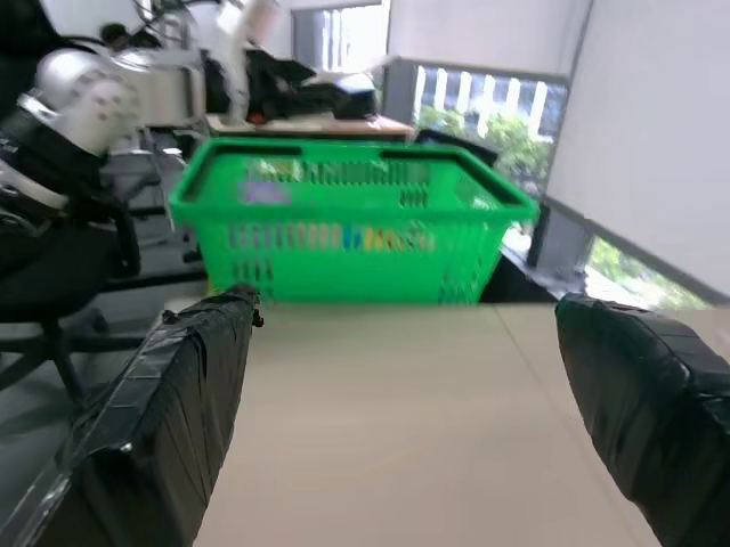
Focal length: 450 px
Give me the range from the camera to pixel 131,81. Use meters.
0.34
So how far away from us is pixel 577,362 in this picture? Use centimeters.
9
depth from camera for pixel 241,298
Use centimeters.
10
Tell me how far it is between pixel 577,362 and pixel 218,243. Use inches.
17
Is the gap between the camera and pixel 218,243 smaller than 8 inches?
no
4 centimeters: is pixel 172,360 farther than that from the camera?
yes
